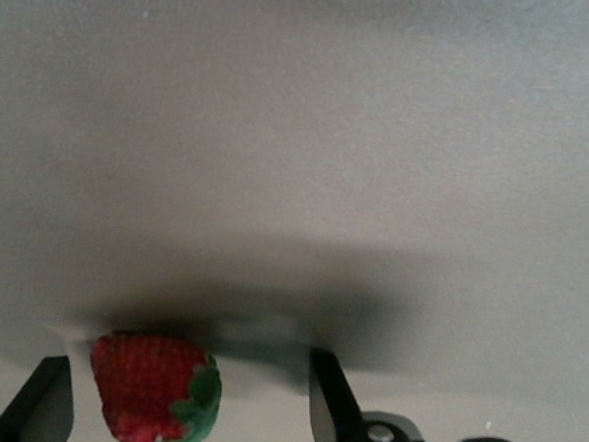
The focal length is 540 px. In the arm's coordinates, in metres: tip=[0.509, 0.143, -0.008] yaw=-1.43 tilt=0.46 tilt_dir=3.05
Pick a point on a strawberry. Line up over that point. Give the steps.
Strawberry: pixel (158, 382)
Spot straight below the gripper: (190, 375)
Offset right in the picture ≈ -0.004 m
Offset up in the picture ≈ 0.023 m
Picture right, in the arm's axes = (cos(yaw), sin(yaw)) = (cos(-1.43), sin(-1.43)) = (0.140, -0.990)
Picture up, in the arm's axes = (-sin(yaw), cos(yaw)) = (0.990, 0.140)
Move = offset right * picture right + offset up * picture up = -0.004 * (0.140, -0.990) + 0.023 * (0.990, 0.140) = (0.022, 0.007) m
Goal = tip + move = (0.509, 0.143) + (0.022, 0.007) = (0.531, 0.150) m
Length of the move = sqrt(0.022^2 + 0.007^2) = 0.023 m
Lined up before the move (within 0.02 m)? 0.023 >= 0.02, so no
